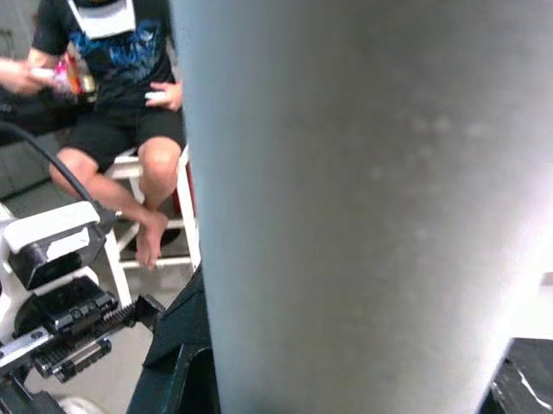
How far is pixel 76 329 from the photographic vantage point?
226 mm

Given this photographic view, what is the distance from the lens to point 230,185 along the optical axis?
4.9 centimetres

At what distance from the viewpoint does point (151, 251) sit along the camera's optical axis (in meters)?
1.238

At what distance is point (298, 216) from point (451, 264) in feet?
0.071

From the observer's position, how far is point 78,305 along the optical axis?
0.230m

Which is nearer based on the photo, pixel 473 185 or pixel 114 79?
pixel 473 185

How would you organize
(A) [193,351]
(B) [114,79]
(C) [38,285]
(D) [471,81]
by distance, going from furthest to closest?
1. (B) [114,79]
2. (C) [38,285]
3. (A) [193,351]
4. (D) [471,81]

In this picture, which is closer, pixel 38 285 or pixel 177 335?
pixel 177 335

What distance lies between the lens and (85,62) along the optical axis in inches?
42.47

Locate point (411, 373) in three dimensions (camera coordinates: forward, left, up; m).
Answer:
(0.055, -0.021, -0.027)

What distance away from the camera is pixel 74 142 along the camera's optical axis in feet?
3.708

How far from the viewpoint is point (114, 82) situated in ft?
3.660

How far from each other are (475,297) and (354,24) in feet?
0.131

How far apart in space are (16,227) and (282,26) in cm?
21.1

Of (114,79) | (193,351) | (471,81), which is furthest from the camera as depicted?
(114,79)

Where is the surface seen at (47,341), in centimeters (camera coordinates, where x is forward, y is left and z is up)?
(21.4, 14.0, -8.8)

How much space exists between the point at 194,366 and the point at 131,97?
123.5cm

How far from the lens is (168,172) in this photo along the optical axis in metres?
1.110

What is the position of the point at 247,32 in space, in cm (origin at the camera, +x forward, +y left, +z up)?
(4.0, 0.3, 1.9)

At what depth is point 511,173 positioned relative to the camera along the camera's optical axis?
4.2 centimetres

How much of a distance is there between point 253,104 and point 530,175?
3.5 centimetres

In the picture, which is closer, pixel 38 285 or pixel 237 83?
pixel 237 83
